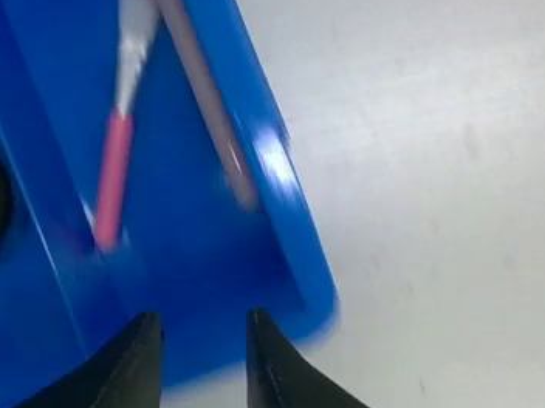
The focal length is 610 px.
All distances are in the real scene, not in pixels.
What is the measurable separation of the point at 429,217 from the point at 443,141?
0.109 feet

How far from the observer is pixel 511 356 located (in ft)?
0.888

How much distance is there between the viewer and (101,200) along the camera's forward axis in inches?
10.31

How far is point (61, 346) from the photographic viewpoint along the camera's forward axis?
0.885ft

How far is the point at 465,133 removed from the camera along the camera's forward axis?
0.892 feet

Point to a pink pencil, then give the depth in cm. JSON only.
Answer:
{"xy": [116, 122], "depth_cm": 26.1}

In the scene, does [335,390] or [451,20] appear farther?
[451,20]

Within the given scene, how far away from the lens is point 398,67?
27.3cm

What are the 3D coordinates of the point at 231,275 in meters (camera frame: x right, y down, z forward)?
(-0.018, 0.032, 0.270)

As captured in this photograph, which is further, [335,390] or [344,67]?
[344,67]

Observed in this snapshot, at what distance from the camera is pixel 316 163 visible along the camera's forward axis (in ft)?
0.896

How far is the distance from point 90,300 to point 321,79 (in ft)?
0.447

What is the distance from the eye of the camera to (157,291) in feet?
0.886

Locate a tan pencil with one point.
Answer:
(205,87)

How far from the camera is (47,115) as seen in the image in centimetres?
26.9

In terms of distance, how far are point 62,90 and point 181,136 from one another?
57mm

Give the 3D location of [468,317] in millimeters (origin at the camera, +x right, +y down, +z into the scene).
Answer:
(85, 50, 271)

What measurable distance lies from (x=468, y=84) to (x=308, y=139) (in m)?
0.072
